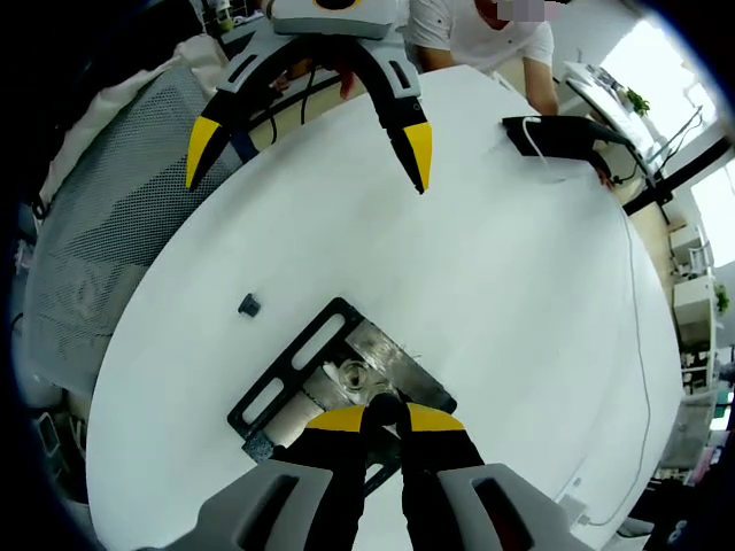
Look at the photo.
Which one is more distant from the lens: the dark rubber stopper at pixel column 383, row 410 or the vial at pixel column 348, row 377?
The farther one is the vial.
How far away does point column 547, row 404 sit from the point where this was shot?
Approximately 19.6 centimetres.
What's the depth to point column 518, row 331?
It's roughly 20.8 centimetres from the lens.
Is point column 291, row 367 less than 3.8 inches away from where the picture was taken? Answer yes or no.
no
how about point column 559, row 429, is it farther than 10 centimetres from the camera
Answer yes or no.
yes
